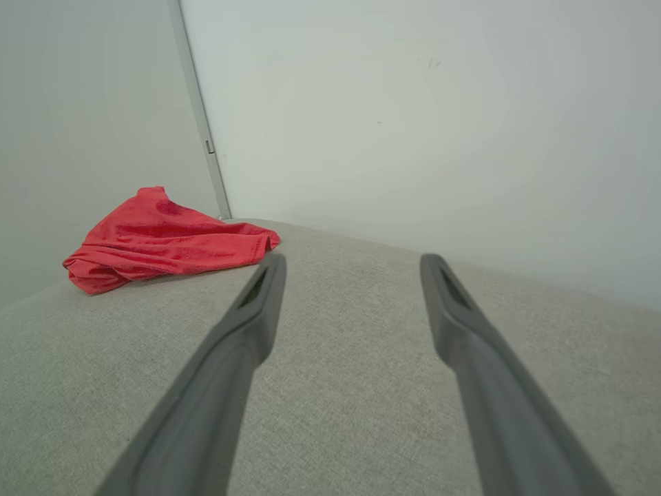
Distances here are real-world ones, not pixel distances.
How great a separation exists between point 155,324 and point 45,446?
0.13 metres

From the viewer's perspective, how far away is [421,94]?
1.829 ft

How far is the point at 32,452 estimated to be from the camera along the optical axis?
0.25 meters

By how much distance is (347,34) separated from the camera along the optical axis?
0.60 meters

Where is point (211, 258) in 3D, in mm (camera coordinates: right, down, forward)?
(-161, 14, 462)

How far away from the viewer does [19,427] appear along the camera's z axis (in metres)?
0.27

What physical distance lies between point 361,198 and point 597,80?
17.11 inches

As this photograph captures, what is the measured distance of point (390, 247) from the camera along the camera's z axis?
1.682 ft

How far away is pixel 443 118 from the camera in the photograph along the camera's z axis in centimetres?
54.9

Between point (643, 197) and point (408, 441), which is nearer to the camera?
point (408, 441)

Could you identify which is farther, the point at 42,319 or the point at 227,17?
the point at 227,17

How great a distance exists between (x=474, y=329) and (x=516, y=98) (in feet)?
1.71

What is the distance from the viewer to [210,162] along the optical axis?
0.99m

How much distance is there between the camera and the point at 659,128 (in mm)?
382

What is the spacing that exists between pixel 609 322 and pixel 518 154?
0.956ft

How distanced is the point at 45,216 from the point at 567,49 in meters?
1.01

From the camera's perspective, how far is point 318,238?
0.56 m

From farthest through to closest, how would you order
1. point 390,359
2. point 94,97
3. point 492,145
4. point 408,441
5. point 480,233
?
point 94,97 > point 480,233 > point 492,145 > point 390,359 > point 408,441

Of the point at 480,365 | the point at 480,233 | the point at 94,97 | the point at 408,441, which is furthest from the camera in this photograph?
the point at 94,97

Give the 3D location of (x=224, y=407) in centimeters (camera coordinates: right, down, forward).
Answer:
(-2.1, 3.2, 6.9)

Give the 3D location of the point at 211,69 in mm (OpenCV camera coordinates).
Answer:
(-309, -462, 867)

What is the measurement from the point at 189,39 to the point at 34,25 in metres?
0.33

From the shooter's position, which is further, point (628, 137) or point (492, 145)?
point (492, 145)
